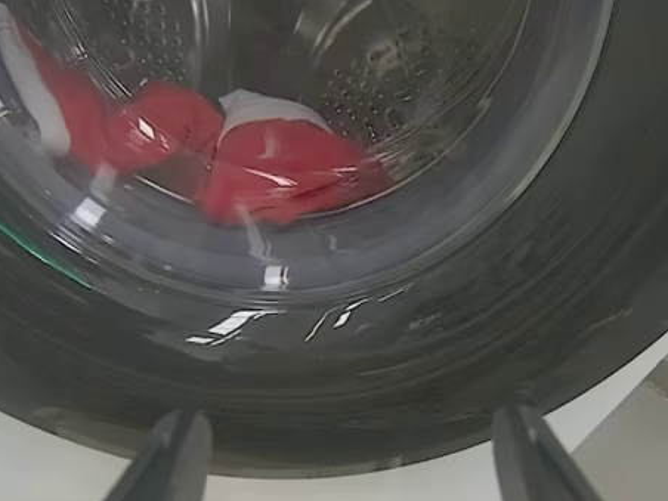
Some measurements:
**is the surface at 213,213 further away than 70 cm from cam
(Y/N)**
N.

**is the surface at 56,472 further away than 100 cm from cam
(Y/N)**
N.

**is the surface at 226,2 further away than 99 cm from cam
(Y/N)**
N.

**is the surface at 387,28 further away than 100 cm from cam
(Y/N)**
N.

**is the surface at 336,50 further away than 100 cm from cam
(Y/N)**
N.

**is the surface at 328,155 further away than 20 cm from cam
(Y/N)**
Y.

